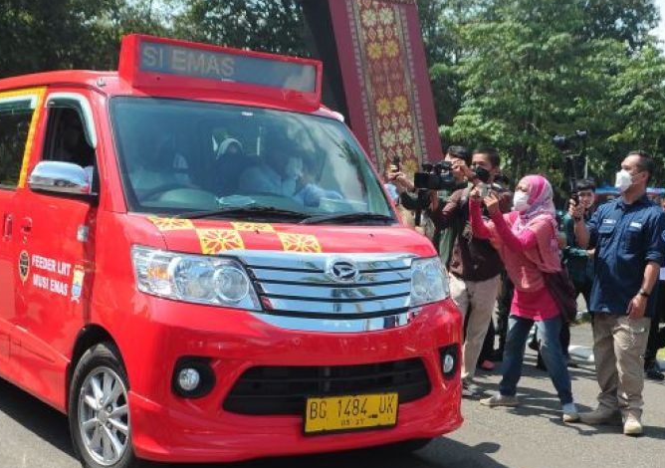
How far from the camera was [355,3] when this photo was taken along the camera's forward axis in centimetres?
1946

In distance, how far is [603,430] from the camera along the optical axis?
638cm

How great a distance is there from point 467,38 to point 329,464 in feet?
94.6

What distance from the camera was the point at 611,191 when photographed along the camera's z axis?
44128 mm

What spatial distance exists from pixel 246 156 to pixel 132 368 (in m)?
1.45

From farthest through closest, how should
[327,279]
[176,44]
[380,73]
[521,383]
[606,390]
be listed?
[380,73], [521,383], [606,390], [176,44], [327,279]

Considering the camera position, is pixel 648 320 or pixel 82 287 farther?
pixel 648 320

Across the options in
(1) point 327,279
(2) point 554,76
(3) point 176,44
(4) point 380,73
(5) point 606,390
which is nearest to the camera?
(1) point 327,279

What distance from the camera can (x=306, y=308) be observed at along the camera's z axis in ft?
14.4

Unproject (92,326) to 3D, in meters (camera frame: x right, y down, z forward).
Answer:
(-1.25, 0.48, 4.78)

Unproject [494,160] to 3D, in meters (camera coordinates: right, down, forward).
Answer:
(1.44, -0.65, 7.95)

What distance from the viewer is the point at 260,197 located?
4.99 metres

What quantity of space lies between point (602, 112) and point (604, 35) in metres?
17.1

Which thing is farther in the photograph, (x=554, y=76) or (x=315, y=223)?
(x=554, y=76)

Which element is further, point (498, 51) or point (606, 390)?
point (498, 51)

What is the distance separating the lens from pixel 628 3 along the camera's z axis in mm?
46911

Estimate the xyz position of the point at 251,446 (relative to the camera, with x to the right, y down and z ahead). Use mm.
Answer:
(-387, 1017, 4299)

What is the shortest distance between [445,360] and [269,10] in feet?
103

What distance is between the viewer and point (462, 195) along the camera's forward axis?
25.4 feet

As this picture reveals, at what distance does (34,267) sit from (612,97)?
32.0 m

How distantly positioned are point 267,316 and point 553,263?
3028 mm

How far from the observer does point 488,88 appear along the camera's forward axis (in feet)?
106

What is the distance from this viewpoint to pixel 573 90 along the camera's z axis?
3104cm
